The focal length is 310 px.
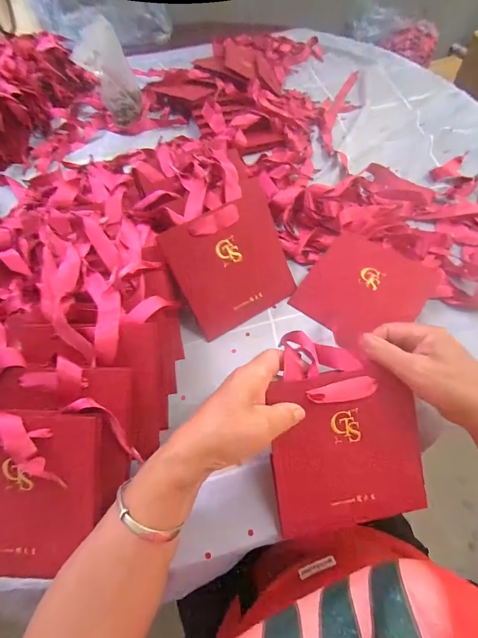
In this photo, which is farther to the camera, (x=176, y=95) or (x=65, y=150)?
(x=176, y=95)

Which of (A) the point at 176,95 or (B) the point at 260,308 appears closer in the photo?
(B) the point at 260,308

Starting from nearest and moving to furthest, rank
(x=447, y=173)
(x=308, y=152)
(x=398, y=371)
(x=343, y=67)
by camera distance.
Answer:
(x=398, y=371) < (x=447, y=173) < (x=308, y=152) < (x=343, y=67)

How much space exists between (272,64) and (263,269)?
686mm

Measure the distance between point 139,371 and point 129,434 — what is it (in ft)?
0.192

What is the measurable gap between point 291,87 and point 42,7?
28.69 inches

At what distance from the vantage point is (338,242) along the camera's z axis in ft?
1.445

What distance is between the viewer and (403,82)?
73.7 cm

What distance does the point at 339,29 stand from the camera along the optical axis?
1331mm

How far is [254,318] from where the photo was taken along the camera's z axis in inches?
15.60

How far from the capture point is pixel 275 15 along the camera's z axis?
1.295 metres

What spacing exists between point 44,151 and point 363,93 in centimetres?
70.7

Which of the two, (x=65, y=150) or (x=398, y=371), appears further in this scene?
(x=65, y=150)

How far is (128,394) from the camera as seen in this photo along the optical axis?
29.7 cm

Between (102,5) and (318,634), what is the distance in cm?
137.1

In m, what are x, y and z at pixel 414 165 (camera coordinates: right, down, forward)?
(0.318, -0.279, 0.563)

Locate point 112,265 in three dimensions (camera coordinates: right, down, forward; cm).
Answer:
(-14.1, -5.9, 34.7)

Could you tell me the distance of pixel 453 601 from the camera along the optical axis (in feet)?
0.687

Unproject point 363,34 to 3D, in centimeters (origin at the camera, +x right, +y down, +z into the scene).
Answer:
(55.7, -127.3, 138.9)

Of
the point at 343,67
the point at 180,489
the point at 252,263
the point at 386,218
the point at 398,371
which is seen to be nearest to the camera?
the point at 180,489

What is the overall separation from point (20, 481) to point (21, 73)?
2.817 feet

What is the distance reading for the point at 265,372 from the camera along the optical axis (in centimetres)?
26.1

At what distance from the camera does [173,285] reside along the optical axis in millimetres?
367
